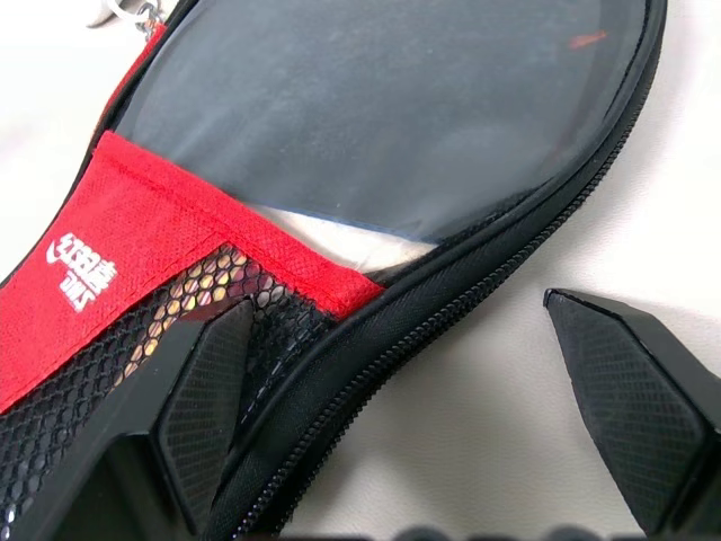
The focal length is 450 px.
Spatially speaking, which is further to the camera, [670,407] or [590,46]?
[590,46]

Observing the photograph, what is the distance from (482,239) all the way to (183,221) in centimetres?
8.0

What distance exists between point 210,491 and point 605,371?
2.83 inches

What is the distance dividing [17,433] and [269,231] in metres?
0.086

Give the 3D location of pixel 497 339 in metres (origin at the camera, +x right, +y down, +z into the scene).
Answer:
(0.034, 0.016, 0.105)

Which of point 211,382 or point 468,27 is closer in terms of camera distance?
point 211,382

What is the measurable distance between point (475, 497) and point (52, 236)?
0.145 metres

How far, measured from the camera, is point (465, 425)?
9.9 centimetres

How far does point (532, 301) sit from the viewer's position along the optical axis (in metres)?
0.106

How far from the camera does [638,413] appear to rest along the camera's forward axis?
72 millimetres

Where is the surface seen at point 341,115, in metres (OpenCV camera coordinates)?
(-0.003, -0.043, 0.124)

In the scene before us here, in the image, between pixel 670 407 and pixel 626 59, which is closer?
pixel 670 407

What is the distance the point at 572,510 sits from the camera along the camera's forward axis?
8.6cm

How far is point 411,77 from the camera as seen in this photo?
0.120m

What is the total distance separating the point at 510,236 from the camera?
90 mm

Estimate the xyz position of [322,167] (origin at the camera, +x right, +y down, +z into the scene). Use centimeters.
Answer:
(-0.8, -2.8, 12.0)

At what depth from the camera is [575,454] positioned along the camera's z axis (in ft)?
0.298

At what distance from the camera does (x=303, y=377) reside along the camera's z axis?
3.43 inches

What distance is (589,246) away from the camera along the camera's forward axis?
0.108 meters

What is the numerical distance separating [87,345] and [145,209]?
1.60 inches
